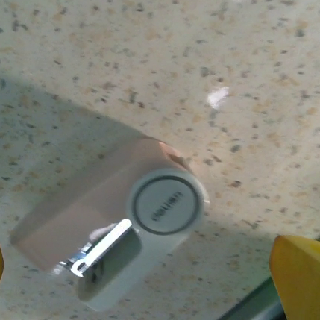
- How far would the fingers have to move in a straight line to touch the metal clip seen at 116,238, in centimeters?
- That's about 1.0cm.
